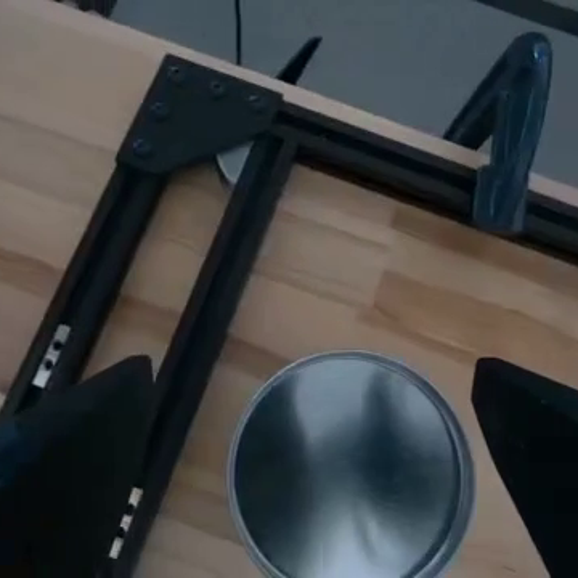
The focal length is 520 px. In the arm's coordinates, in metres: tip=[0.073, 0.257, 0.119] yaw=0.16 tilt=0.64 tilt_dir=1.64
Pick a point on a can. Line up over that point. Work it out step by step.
Can: at (352, 476)
Going straight down, the gripper lands at: (303, 398)
Gap right in the image ≈ 0.013 m
Gap up in the image ≈ -0.020 m
Image right, in the arm's axes = (cos(yaw), sin(yaw)) = (cos(0.16), sin(0.16)) = (0.987, 0.159)
Image up, in the arm's axes = (-sin(yaw), cos(yaw)) = (-0.159, 0.987)
Move = gap right * image right + gap up * image up = 0.013 * (0.987, 0.159) + (-0.020) * (-0.159, 0.987) = (0.016, -0.018) m
New position = tip + move = (0.073, 0.257) + (0.016, -0.018) = (0.089, 0.239) m
Length of the move = sqrt(0.016^2 + (-0.018)^2) = 0.024 m
Lined up to begin with (within 0.02 m)? 0.024 >= 0.02, so no
